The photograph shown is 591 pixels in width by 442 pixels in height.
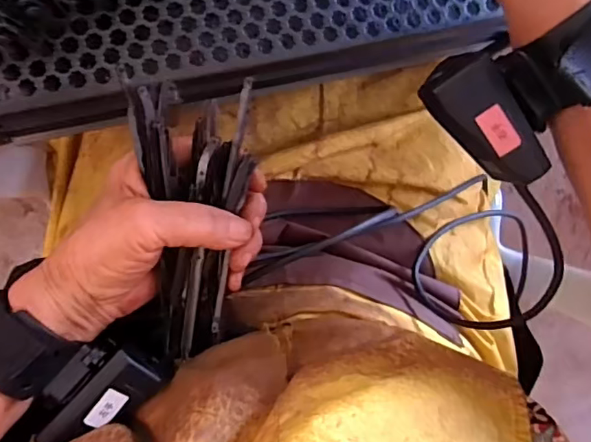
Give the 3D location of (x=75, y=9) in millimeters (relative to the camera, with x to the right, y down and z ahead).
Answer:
(-108, -104, 263)

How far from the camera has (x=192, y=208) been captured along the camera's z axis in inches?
10.06

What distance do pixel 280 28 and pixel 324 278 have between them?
0.156 metres

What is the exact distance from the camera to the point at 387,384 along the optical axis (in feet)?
0.850

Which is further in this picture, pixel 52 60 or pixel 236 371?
pixel 236 371

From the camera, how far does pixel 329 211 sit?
41.3cm

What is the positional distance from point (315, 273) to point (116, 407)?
0.463 feet

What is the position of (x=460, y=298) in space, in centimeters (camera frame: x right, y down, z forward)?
(12.1, 5.7, 39.6)

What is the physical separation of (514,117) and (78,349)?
24.6 cm

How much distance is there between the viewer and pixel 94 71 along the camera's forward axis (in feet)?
0.863

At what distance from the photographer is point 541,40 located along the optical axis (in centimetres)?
23.9

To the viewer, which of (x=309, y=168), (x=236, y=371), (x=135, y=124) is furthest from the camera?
(x=309, y=168)

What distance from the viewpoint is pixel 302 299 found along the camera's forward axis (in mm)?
333

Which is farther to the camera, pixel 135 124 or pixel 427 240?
pixel 427 240

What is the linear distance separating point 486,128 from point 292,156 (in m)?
0.153

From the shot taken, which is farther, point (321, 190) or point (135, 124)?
point (321, 190)

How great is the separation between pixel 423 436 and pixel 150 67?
0.220 m

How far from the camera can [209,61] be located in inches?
10.75

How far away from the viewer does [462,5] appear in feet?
0.967

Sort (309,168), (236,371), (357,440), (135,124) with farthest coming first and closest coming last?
(309,168) > (236,371) > (135,124) > (357,440)

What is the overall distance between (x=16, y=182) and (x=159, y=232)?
0.626 feet

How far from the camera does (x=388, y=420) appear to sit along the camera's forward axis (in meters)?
0.242

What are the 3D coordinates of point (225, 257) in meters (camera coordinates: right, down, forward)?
(-0.037, 0.019, 0.285)
